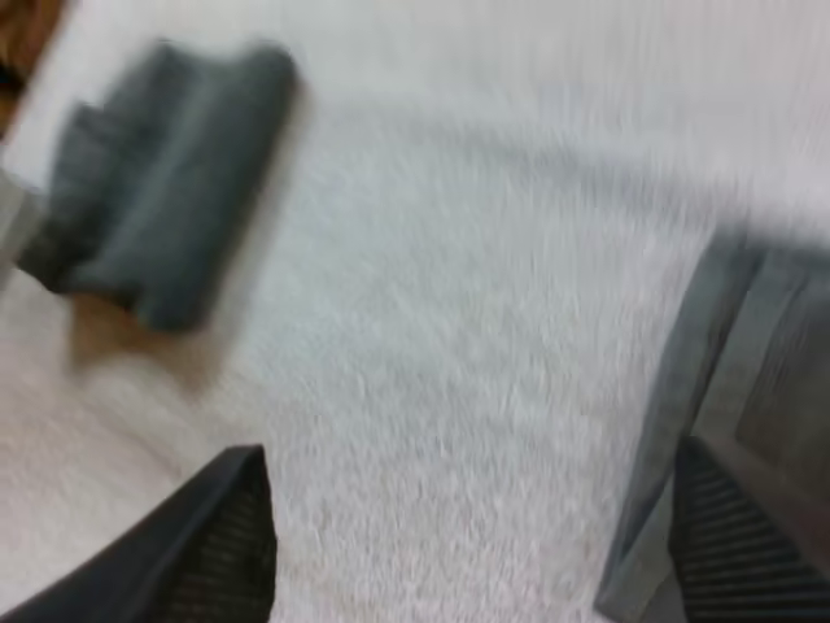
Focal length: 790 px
[request] How wide should I open the fingers to get around the bunched towel at (170, 181)?
a. 4.9 inches
b. 2.5 inches
[reply] a. 4.9 inches
[request] Please tell me the depth of the bunched towel at (170, 181) as seen from the camera.
a. 17.0 inches
b. 37.2 inches
[reply] a. 17.0 inches
[request] Estimate the real-world distance between the folded towel at (754, 364) and the bunched towel at (170, 181).
a. 8.4 inches
b. 12.1 inches
[reply] b. 12.1 inches
